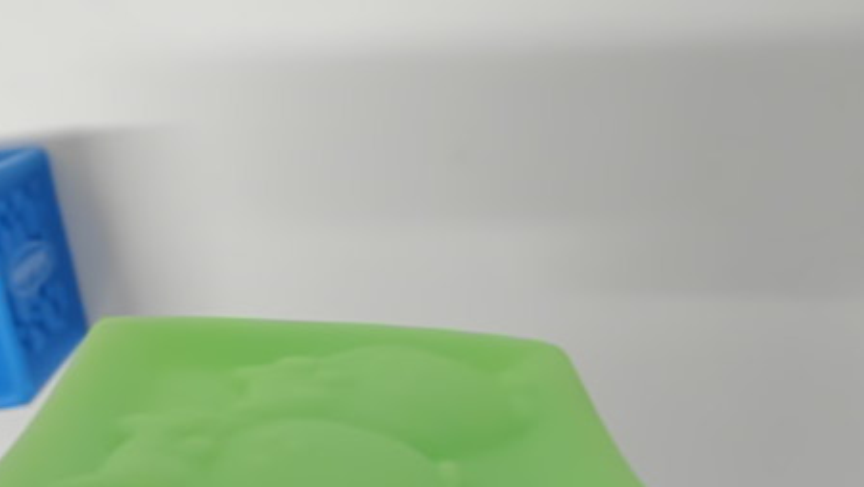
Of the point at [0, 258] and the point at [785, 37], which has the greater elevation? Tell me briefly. Of the point at [0, 258] and the point at [785, 37], the point at [0, 258] is higher.
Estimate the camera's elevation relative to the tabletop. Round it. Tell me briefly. The lens's height over the tabletop is 26 centimeters.
